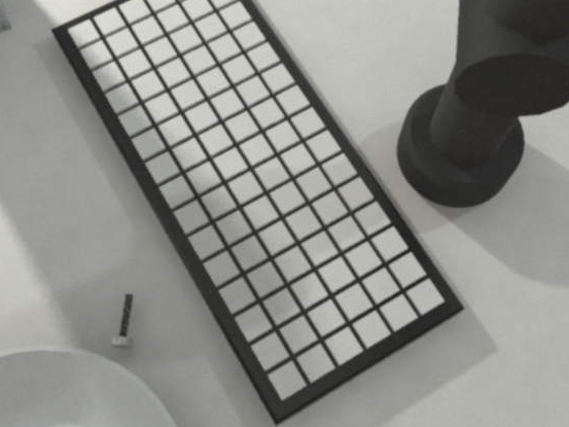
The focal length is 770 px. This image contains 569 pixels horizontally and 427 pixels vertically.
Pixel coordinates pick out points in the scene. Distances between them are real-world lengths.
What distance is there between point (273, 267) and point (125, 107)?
14.3 cm

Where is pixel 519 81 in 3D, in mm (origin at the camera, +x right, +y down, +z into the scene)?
(109, -61, 354)

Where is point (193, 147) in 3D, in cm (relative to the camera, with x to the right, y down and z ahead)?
(-5.7, -4.2, 48.5)

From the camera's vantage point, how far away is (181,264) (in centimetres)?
47.6

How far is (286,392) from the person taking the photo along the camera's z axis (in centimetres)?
43.3

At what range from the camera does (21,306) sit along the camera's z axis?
0.47m

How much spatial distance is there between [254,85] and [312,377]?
19.1cm

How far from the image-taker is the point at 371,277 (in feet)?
1.50

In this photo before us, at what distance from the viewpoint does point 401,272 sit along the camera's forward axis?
1.504ft

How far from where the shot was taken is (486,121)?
412 mm

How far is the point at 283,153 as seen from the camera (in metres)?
0.48

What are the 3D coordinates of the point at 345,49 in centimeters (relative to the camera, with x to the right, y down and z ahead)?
(4.2, -11.4, 53.2)

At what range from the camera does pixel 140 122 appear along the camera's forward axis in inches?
19.32

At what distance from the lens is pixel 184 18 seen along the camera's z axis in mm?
519
